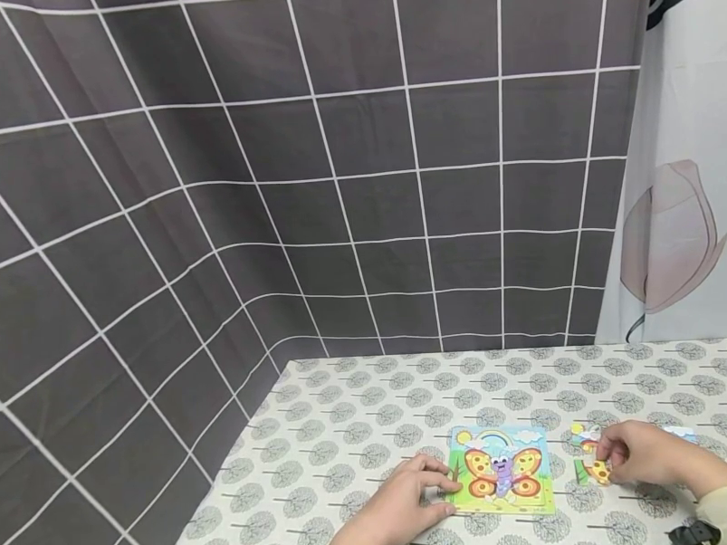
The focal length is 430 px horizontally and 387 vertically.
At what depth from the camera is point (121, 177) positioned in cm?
62.1

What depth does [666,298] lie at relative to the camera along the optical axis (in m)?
0.668

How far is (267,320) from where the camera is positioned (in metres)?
0.853

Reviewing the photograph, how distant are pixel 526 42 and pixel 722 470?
60.6 cm

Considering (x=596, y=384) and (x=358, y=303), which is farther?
(x=358, y=303)

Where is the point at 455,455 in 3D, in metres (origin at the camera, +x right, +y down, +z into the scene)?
(0.139, 0.312, 0.631)

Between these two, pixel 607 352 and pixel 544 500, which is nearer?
pixel 544 500

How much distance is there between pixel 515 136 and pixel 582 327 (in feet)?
1.375

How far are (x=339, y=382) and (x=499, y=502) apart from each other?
39.1 centimetres

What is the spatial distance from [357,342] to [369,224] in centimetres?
32.0

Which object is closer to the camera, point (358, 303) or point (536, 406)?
point (536, 406)

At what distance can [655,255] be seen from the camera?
2.072ft

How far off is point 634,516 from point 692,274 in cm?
42.6

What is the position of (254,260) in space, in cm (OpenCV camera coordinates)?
(-18.3, -2.3, 77.9)

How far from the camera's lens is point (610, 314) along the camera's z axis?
0.713 m

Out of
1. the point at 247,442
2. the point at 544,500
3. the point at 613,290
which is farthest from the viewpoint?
the point at 247,442

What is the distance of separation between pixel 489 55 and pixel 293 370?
0.718m

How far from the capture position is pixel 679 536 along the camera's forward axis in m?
0.421

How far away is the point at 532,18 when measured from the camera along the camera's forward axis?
503 mm

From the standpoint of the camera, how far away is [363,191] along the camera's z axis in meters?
0.670

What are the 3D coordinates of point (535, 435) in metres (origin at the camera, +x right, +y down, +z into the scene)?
(0.265, 0.282, 0.622)

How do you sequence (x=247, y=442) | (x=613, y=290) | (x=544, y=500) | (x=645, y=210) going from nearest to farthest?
1. (x=544, y=500)
2. (x=645, y=210)
3. (x=613, y=290)
4. (x=247, y=442)

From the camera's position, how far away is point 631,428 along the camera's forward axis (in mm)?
498
